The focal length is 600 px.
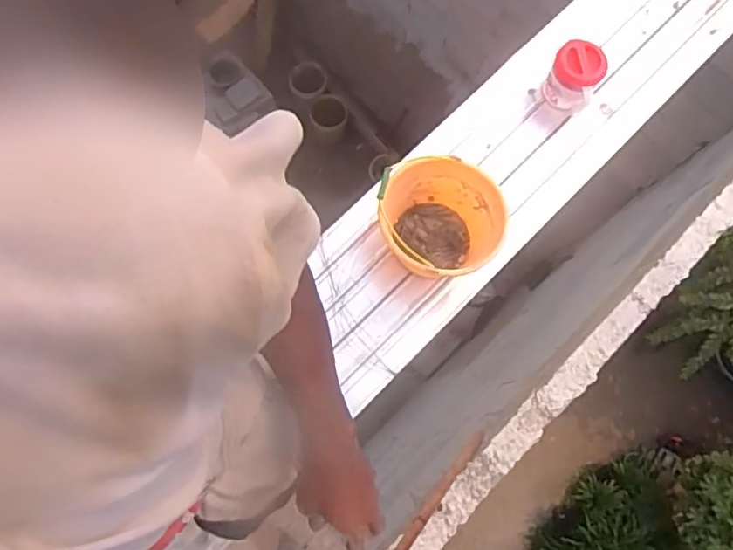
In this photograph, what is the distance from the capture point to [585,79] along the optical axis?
4.926 ft

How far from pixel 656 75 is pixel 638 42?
0.112m

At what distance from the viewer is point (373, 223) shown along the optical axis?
1.515 meters

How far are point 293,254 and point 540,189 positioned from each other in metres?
1.378

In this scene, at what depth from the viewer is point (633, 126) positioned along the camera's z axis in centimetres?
165.2

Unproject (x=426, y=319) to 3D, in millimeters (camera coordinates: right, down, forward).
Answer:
(149, 112, 1488)

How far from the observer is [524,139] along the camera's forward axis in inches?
63.65

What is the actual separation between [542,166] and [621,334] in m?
0.491

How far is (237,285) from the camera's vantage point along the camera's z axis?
0.200 metres

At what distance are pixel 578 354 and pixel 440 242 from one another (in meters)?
0.453

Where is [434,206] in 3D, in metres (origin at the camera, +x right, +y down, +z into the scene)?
(0.176, -0.179, 1.558)

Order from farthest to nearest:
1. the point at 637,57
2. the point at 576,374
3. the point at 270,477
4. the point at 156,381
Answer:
the point at 637,57 → the point at 576,374 → the point at 270,477 → the point at 156,381

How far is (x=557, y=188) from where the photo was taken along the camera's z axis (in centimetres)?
163.0

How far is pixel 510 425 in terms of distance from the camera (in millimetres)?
1468

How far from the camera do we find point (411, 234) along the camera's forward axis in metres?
1.526

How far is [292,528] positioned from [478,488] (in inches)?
17.69

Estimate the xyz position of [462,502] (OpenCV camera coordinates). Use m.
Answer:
(0.228, 0.537, 1.414)

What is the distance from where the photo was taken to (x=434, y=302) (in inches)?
58.63

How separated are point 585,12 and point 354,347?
1150 millimetres

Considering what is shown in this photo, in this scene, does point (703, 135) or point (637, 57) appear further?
point (703, 135)

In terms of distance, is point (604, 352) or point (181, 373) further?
point (604, 352)

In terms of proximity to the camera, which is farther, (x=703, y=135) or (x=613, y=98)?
(x=703, y=135)

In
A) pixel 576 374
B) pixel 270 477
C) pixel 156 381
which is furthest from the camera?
pixel 576 374
